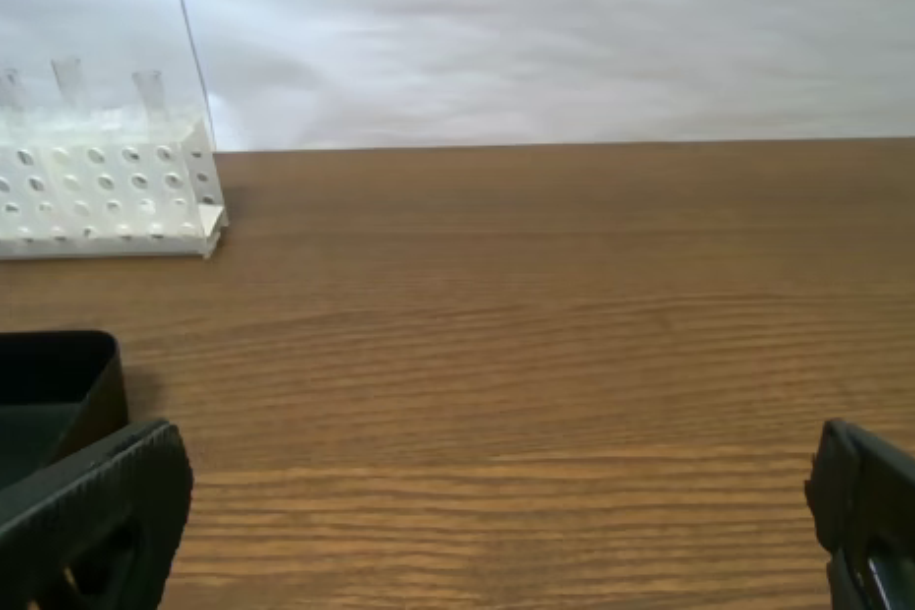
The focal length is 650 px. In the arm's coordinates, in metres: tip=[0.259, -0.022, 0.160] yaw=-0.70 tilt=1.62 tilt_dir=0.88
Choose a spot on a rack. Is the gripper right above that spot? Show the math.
Rack: at (61, 191)
Going straight down, the gripper lands: below the picture
Error right in the picture ≈ -0.311 m
Error up in the picture ≈ 0.294 m
Picture right, in the arm's axes = (cos(yaw), sin(yaw)) = (cos(-0.70), sin(-0.70)) = (0.765, -0.644)
Picture up, in the arm's axes = (-sin(yaw), cos(yaw)) = (0.644, 0.765)
Move = error right × picture right + error up × picture up = -0.311 × (0.765, -0.644) + 0.294 × (0.644, 0.765) = (-0.049, 0.425) m
Target = tip + move = (0.259, -0.022) + (-0.049, 0.425) = (0.210, 0.403) m
Length of the move = √((-0.049)² + 0.425²) = 0.428 m
Lined up (within 0.02 m)? 0.428 ≥ 0.02, so no
